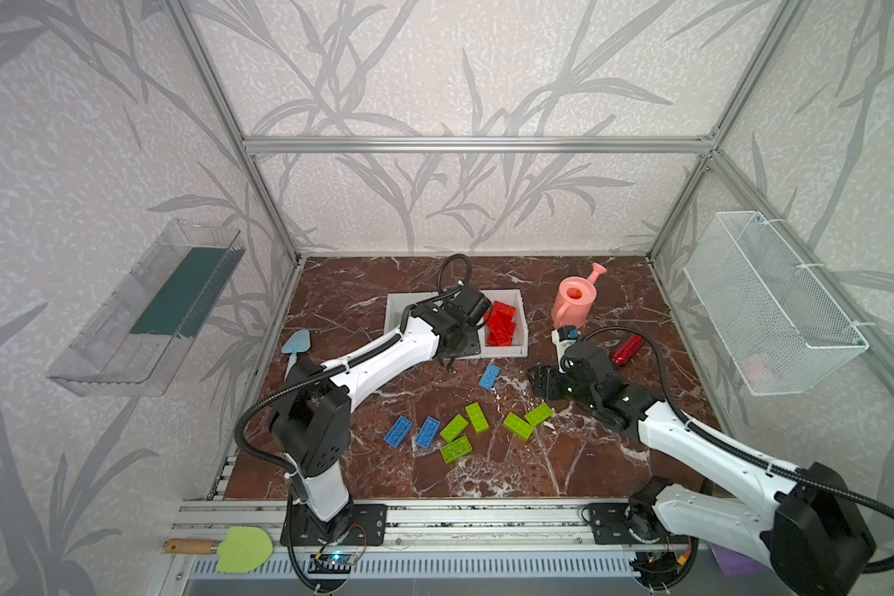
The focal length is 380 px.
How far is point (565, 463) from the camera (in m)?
0.83
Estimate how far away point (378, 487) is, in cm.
80.2
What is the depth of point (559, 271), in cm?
119.8
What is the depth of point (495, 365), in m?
0.98
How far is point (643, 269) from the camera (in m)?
1.21
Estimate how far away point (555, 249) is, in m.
1.27
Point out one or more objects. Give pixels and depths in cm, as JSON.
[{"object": "red handled tool", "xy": [630, 347], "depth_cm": 97.4}, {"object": "pink toy watering can", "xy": [572, 305], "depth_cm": 96.9}]
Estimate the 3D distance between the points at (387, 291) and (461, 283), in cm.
50.3
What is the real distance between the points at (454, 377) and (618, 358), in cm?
42.1
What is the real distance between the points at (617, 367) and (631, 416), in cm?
39.7
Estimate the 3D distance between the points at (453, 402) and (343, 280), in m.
0.53
